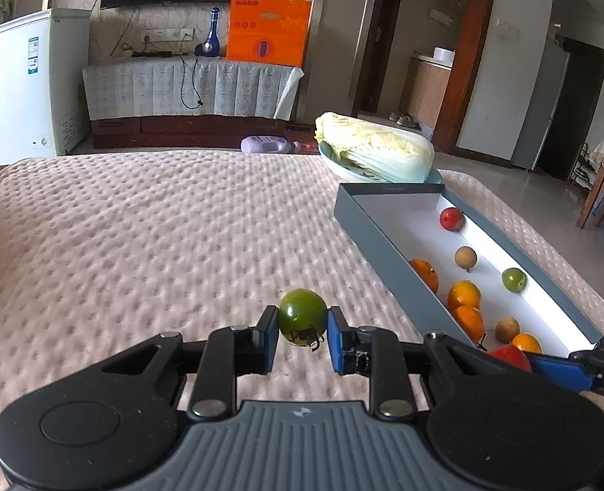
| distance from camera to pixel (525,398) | 5.5 cm |
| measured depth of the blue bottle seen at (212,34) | 152.3 cm |
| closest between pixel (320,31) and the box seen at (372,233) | the box seen at (372,233) |
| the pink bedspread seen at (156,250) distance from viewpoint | 28.3 cm |
